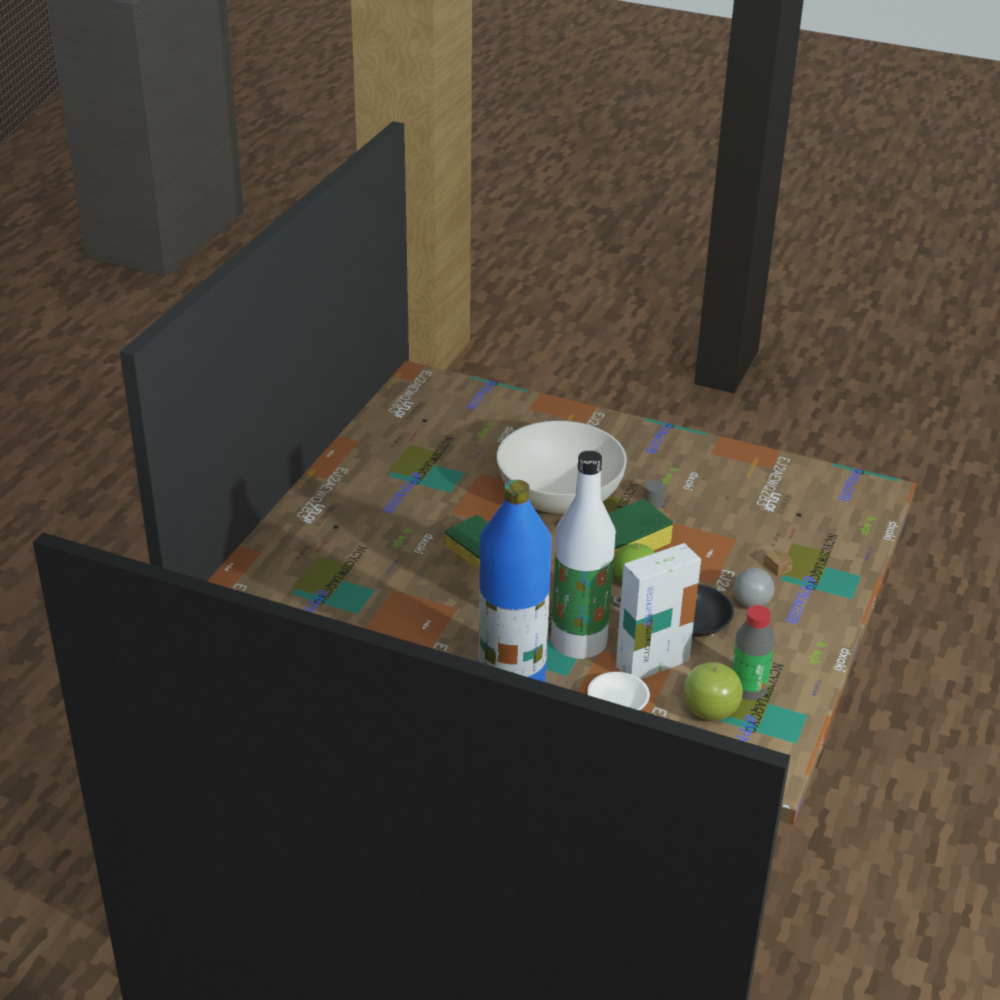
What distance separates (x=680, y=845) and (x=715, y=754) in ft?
0.490

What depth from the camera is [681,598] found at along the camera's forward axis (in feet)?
6.844

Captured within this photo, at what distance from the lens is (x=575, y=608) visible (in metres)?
2.117

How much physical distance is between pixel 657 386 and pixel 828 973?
1858mm

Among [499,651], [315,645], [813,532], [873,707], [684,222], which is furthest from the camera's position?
[684,222]

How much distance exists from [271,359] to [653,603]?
0.659m

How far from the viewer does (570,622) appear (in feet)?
6.999

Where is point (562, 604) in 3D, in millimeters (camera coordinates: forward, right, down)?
(2125, 82, 137)

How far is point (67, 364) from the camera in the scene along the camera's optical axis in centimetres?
429.4

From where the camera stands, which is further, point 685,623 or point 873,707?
point 873,707

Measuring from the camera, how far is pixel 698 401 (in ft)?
13.777

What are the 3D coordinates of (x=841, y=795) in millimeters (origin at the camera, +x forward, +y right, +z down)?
(3097, 651, 563)

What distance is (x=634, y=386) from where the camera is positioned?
13.951 ft

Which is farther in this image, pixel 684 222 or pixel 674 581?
pixel 684 222

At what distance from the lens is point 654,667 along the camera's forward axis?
7.008 ft

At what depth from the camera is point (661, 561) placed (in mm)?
2056

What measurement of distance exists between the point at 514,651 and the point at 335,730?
0.285 m
